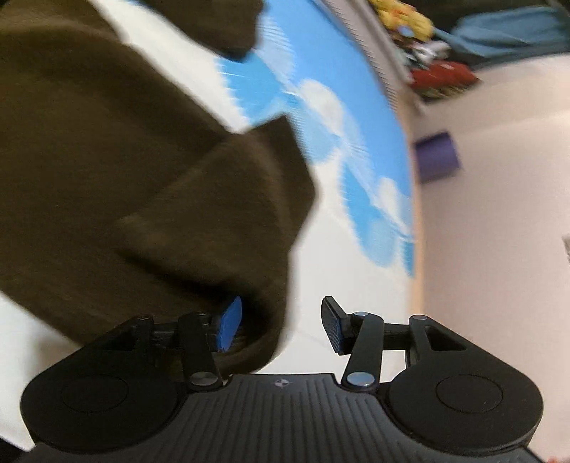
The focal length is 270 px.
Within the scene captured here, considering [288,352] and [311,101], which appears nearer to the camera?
[288,352]

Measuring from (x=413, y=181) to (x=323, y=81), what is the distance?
53.1cm

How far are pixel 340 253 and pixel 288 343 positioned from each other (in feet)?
0.504

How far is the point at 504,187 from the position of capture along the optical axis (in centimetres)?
89.1

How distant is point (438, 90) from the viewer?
1.037m

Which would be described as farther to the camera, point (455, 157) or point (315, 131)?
point (455, 157)

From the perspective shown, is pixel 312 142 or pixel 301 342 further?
pixel 312 142

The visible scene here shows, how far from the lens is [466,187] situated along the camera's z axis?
1.033 m

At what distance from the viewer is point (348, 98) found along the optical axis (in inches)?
21.81

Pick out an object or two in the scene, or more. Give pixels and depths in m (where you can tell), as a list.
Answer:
- pant leg (142, 177)
- pale wall (499, 213): 0.872 m

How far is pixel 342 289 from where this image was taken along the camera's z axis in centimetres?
34.3

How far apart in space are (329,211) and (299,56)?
0.301m

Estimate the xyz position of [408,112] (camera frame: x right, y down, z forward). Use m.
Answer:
(0.668, -0.689, 1.222)

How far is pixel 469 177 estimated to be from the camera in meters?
1.041

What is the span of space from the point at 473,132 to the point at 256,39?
1397 millimetres

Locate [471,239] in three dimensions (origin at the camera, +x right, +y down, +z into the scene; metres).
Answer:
(0.776, 0.000, 0.920)

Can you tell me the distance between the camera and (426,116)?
119.4 centimetres

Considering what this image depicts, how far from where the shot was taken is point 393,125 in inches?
34.20
